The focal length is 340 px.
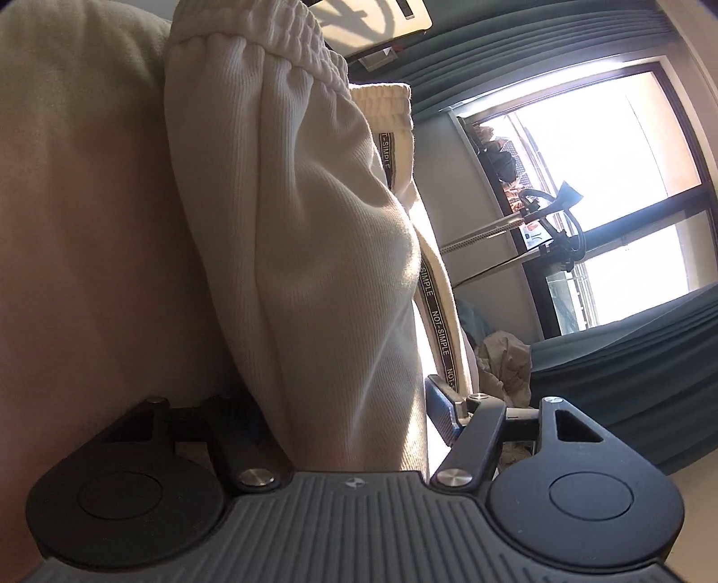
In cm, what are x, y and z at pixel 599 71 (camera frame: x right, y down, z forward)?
(126.1, -118.2, 106.6)

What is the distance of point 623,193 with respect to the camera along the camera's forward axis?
1274 mm

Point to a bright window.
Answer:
(606, 192)

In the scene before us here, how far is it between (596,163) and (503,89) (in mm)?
642

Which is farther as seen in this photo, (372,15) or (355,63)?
(355,63)

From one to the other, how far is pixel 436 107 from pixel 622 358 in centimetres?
148.2

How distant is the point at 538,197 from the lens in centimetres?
117.0

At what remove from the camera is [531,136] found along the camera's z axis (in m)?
1.431

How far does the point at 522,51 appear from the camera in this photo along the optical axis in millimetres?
1064

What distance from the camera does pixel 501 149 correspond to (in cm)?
149.1

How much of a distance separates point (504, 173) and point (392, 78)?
0.712 metres

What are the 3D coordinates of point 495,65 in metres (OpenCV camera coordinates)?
(0.629, -1.053, 1.137)

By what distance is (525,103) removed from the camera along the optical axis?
52.55 inches

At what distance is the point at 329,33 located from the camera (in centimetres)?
80.2

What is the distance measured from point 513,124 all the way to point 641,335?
124.6 cm

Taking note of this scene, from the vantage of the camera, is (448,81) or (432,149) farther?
(432,149)

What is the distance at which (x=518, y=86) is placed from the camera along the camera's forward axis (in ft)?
3.930

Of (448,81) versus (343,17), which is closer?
(343,17)
